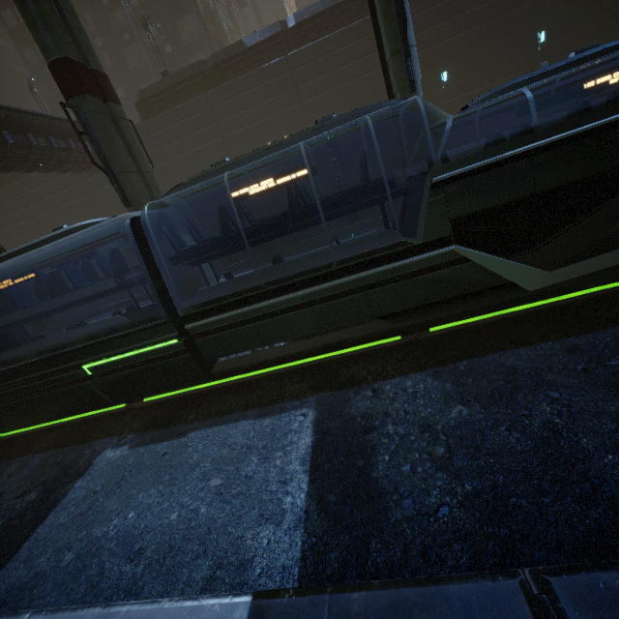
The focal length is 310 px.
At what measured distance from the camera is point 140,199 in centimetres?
1184

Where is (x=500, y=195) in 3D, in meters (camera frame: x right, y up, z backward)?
(3.83, 2.28, -6.20)

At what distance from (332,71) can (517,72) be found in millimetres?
11759

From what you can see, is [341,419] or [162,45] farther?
[162,45]

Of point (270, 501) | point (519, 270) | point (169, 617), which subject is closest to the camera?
point (169, 617)

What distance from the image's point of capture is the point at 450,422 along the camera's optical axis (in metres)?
6.16

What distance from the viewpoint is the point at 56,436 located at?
11297 millimetres

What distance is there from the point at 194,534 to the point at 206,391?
4951 millimetres

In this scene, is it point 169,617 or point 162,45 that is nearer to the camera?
point 169,617

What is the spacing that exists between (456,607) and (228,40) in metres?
49.6

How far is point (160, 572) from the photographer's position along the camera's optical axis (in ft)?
17.6

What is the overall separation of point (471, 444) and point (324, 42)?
78.6 ft

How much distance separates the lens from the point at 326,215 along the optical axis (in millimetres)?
7293

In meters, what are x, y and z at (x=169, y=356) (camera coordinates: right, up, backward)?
(-3.88, -1.30, -8.59)

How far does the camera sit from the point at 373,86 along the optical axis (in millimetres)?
20281

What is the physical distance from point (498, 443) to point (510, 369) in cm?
211

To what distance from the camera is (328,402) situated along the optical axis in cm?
794

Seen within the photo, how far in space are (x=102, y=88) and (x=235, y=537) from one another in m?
14.8

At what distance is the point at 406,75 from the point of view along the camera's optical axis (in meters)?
9.32

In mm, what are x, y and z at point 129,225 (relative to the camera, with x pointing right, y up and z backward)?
(-4435, 2057, -7609)

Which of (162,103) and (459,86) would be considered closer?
(459,86)

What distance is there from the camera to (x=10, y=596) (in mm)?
5922

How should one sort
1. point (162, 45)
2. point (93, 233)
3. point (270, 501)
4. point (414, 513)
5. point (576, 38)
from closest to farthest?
point (414, 513) → point (270, 501) → point (576, 38) → point (93, 233) → point (162, 45)
